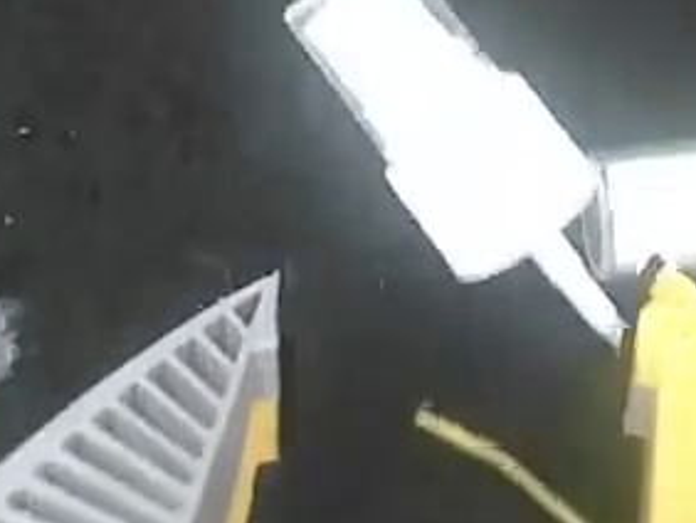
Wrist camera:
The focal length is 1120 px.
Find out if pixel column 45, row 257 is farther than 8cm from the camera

Yes

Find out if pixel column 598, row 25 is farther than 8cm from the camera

Yes

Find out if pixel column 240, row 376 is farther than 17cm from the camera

No

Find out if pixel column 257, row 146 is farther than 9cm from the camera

Yes

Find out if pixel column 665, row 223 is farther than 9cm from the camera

Yes

